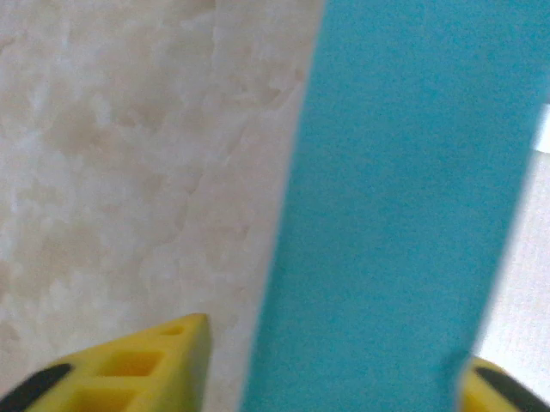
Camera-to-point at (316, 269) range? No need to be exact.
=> about 19cm
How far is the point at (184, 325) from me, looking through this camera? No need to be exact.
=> about 8cm
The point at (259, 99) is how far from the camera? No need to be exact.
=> about 21cm
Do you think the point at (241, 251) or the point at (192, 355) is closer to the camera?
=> the point at (192, 355)
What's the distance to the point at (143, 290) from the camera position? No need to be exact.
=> about 22cm
